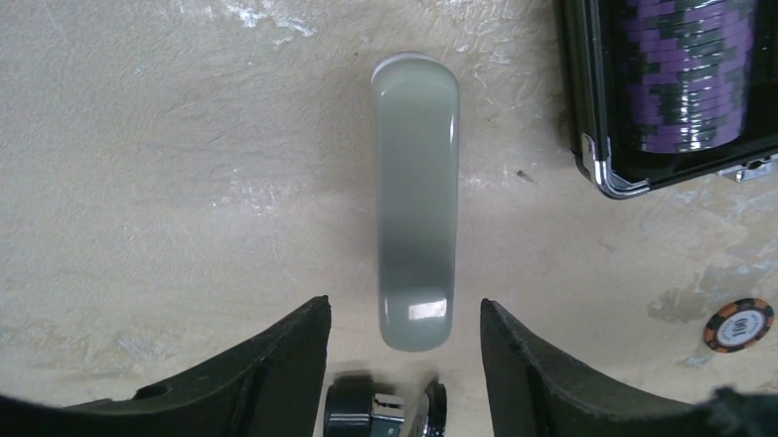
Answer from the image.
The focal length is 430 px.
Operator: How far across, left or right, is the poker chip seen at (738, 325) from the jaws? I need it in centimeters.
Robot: 18.8 centimeters to the right
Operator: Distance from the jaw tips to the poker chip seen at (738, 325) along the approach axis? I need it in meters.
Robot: 0.044 meters
